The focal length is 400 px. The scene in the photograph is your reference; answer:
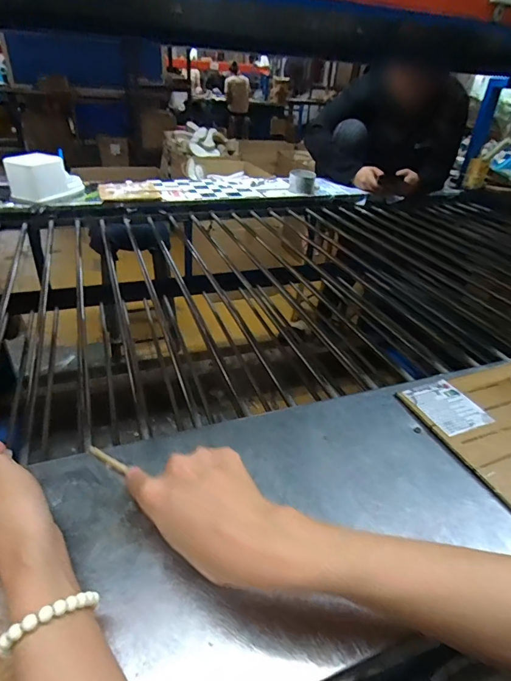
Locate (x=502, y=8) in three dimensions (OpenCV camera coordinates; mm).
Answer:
(196, -264, 319)

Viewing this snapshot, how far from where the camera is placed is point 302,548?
243 mm

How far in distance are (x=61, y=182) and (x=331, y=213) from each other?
0.83 meters

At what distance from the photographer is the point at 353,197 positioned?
4.722ft

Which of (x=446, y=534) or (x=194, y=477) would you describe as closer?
(x=194, y=477)

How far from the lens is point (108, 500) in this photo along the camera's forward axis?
0.35 meters

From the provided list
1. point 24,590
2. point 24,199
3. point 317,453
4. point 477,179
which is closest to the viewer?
point 24,590

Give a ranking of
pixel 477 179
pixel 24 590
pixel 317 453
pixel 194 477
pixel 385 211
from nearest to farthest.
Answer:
pixel 24 590, pixel 194 477, pixel 317 453, pixel 385 211, pixel 477 179

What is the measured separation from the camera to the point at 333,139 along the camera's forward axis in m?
1.51

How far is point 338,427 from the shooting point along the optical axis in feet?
1.45

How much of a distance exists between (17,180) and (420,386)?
112.5 cm

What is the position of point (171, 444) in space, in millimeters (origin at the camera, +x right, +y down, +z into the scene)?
(-86, 106, 409)

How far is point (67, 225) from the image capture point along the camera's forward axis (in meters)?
1.13

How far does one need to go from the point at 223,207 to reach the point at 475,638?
3.959ft

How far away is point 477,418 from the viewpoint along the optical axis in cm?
46.3

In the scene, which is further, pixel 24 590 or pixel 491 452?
pixel 491 452

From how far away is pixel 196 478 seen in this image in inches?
11.12

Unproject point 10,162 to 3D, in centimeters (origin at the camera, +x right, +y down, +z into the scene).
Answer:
(-64.5, -46.7, 105.6)

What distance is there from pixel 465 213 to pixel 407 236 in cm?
47.9

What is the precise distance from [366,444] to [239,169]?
8.369ft

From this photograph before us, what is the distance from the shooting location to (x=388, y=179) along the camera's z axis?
135.0 centimetres

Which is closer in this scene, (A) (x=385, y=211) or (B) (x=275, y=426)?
(B) (x=275, y=426)

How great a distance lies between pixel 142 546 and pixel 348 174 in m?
1.51
